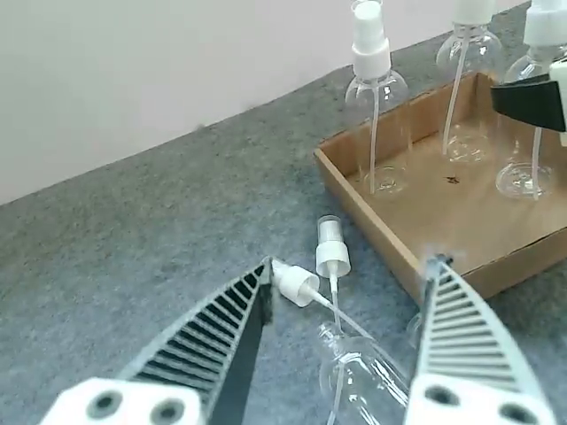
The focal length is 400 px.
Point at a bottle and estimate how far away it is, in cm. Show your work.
Position in the image: (376, 90)
Edges: (346, 98), (408, 96)
Size in the image = √((408 − 346)² + (98 − 96)²) = 62 px
Actual size ≈ 4.0 cm
Distance from the camera = focal length × actual size / size in the image = 400 × 4.0 / 62 = 25.8 cm
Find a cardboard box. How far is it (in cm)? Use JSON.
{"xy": [502, 239], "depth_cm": 25.8}
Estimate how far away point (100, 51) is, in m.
0.401
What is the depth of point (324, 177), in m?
0.321
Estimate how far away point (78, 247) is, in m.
0.381
